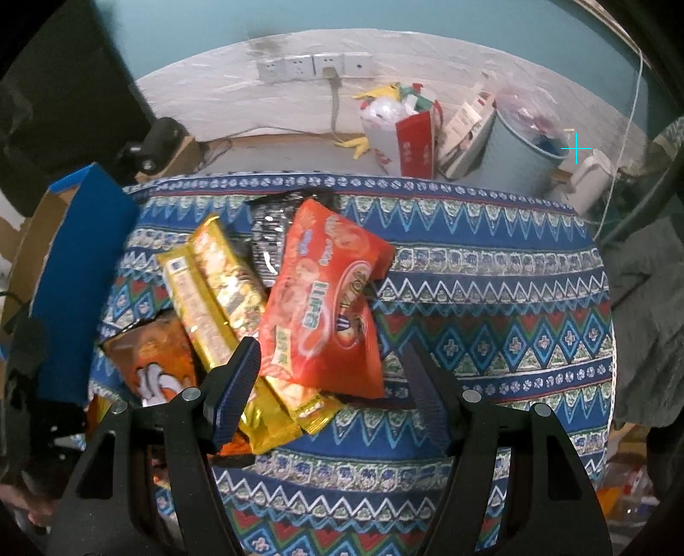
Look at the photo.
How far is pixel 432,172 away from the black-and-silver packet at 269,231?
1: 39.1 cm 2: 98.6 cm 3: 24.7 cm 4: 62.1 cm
4
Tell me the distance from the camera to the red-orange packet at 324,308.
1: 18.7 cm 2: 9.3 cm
1
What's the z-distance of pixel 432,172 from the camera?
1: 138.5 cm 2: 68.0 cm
2
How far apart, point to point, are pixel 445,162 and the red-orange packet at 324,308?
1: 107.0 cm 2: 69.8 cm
2
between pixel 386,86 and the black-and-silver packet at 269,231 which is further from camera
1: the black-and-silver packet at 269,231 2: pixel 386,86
2
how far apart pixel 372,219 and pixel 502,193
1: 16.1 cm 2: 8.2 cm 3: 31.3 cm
1
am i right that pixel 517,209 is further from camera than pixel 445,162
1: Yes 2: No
2
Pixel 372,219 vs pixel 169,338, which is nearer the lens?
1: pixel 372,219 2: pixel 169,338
2
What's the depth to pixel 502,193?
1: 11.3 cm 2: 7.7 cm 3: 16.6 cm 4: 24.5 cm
4
